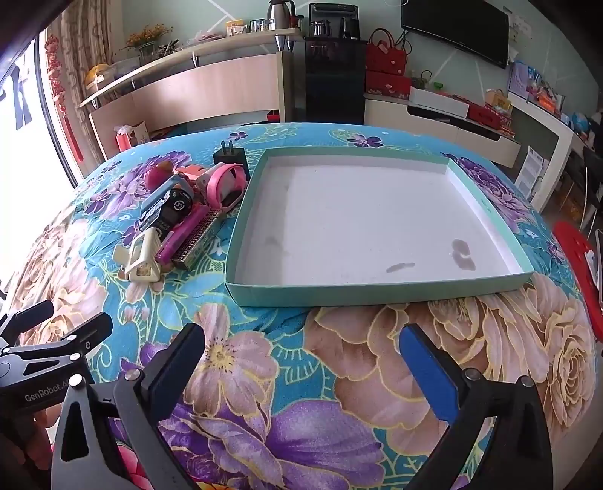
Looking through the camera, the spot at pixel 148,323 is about 16.4 cm away.
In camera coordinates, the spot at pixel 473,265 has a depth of 18.9 cm.
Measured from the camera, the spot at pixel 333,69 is 90.8 cm away.
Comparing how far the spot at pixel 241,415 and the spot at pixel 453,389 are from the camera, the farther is the spot at pixel 241,415.
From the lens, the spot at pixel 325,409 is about 12.4 cm away.
